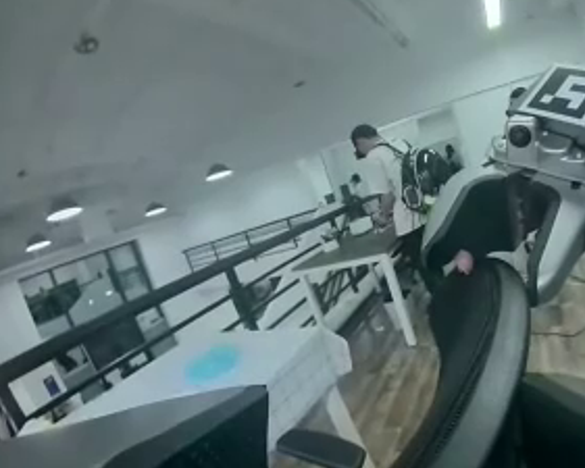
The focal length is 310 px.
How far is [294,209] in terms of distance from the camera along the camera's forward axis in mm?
5829

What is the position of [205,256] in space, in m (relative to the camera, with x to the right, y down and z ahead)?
(-1.793, 0.468, 6.621)

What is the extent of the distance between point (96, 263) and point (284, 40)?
5409 mm

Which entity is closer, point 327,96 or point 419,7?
point 419,7

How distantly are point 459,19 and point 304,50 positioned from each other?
8.148ft

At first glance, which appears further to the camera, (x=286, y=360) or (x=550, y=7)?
(x=550, y=7)

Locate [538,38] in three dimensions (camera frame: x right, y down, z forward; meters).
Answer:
(3.565, -3.066, 3.312)

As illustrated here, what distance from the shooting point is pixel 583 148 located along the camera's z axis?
0.520 feet

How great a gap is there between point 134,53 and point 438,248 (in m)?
4.167

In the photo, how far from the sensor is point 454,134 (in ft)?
14.710

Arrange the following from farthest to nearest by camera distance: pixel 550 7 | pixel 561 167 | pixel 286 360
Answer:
pixel 550 7 > pixel 286 360 > pixel 561 167

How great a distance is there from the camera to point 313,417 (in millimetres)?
1726

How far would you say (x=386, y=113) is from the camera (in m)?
4.880

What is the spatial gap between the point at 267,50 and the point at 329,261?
3.273 meters

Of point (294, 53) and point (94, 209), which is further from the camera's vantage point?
point (94, 209)

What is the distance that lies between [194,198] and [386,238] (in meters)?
5.042

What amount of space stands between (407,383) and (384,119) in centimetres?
440.6

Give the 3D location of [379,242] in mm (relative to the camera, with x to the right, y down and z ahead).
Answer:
(642, 66, 2272)

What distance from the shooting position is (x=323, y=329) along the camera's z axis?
1.119 meters

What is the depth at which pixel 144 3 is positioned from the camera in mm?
2542

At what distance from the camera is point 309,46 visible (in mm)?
4170

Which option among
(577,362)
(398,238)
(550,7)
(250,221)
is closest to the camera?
(577,362)

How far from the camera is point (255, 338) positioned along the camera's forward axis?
4.049 feet
